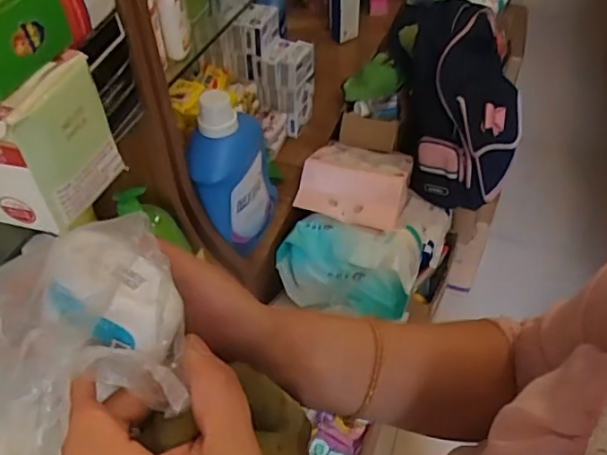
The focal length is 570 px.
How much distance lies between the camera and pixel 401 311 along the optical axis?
43.52 inches

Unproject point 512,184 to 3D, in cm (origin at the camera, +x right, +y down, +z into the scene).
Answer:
(78.5, -16.2, 209.8)

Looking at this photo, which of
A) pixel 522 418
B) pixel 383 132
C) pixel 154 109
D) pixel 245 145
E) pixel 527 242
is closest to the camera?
pixel 522 418

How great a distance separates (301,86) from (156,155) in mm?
529

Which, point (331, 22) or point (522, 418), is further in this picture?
point (331, 22)

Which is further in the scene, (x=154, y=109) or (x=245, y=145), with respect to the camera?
(x=245, y=145)

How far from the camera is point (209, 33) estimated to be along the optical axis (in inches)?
48.32

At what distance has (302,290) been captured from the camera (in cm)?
112.2

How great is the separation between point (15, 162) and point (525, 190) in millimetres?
1904

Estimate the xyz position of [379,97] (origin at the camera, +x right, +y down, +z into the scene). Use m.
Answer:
(0.171, -0.290, 1.288)

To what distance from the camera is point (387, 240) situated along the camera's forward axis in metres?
1.085

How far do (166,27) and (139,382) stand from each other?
691 millimetres

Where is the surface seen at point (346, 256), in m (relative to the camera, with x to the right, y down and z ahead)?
(0.084, 0.055, 1.091)

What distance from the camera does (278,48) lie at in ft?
3.986

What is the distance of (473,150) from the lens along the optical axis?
1197 millimetres

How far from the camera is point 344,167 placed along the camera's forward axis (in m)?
1.171

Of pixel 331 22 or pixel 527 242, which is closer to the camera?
pixel 331 22

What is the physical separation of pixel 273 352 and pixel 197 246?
0.633 meters

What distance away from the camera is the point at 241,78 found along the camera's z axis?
127.0cm

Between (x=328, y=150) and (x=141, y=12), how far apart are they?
0.633m

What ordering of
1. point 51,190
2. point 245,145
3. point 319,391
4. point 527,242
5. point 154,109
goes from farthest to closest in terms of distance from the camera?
point 527,242 > point 245,145 > point 154,109 > point 51,190 > point 319,391

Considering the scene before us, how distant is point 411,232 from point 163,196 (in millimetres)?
515

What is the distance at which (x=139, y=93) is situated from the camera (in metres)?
0.726
